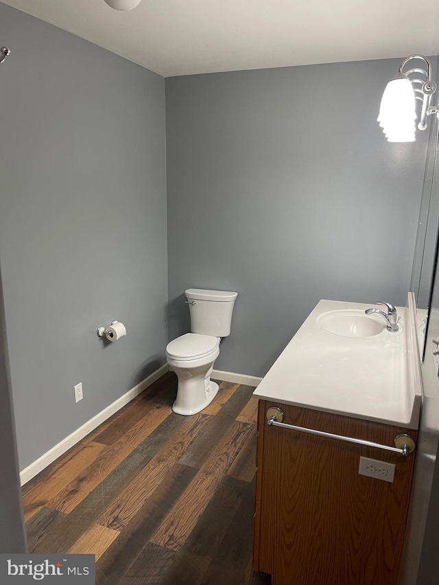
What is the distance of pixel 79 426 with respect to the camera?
275 cm

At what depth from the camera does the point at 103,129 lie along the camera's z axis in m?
2.71

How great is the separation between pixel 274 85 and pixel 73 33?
4.44 ft

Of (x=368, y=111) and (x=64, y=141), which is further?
(x=368, y=111)

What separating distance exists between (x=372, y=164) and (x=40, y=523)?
283cm

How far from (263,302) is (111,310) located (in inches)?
45.6

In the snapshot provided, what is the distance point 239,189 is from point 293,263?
27.0 inches

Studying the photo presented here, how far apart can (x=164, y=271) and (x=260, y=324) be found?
91 cm

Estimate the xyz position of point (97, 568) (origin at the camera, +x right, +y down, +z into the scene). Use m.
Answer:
(-0.51, 1.16, 1.82)

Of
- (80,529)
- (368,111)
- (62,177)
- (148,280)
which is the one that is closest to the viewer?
(80,529)

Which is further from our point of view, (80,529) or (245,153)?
(245,153)

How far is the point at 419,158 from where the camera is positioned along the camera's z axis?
2768mm

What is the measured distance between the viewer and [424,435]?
42.1 inches

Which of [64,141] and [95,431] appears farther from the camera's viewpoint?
[95,431]

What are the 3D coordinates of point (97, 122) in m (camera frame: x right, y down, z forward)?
(-0.74, -1.04, 2.65)

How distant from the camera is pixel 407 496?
139 cm

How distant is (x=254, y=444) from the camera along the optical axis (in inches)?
108

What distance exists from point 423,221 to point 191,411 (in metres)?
1.95

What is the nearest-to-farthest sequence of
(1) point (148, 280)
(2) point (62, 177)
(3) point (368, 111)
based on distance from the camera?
1. (2) point (62, 177)
2. (3) point (368, 111)
3. (1) point (148, 280)

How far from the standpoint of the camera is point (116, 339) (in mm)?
2924

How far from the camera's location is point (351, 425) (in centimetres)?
144

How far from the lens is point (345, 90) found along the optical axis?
2.87 metres

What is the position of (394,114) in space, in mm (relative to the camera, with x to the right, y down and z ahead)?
(747, -757, 1847)
